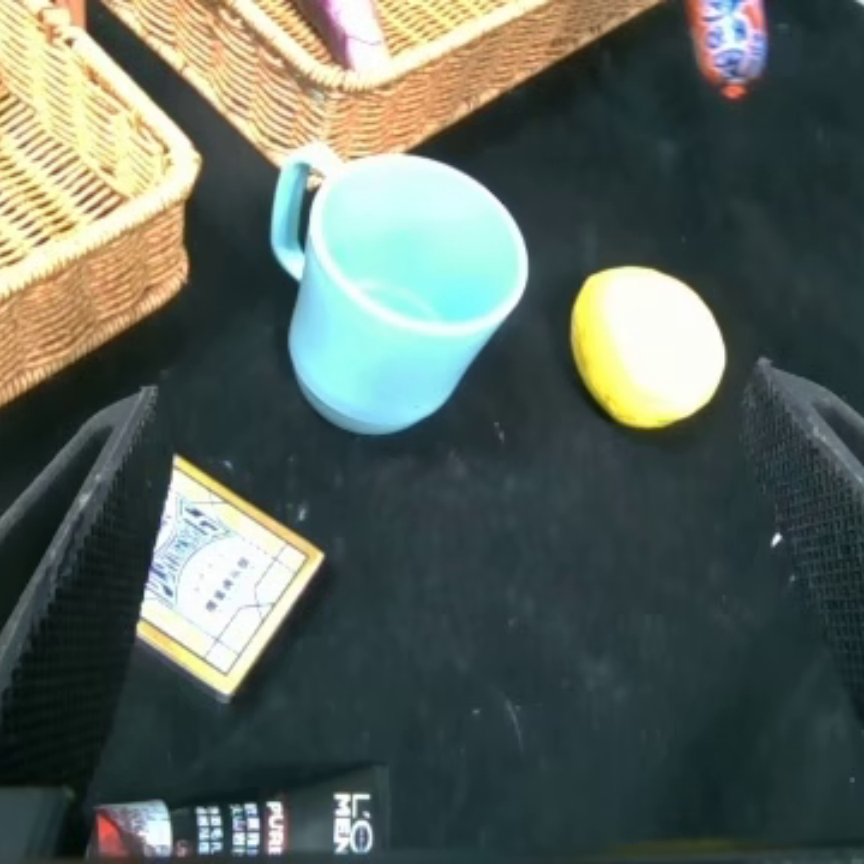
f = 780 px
Q1. When you look at this photo, can you tell me which of the two, the yellow lemon seen at (644, 349) or the card box seen at (217, 596), is positioned farther away from the camera that took it?
A1. yellow lemon

Q2. What is the direct line distance between the card box seen at (217, 596) and the yellow lemon seen at (644, 349) (inches)? No need to be exact. Just the number.
A2. 8

Q3. To grasp the yellow lemon seen at (644, 349), what opening width is needed (inches)? No need to be exact. Just the number.
A3. 3

Q4. How far is the blue mug seen at (397, 286) from where the picture was taken (inches)? No need to be exact. Just the number.
A4. 13

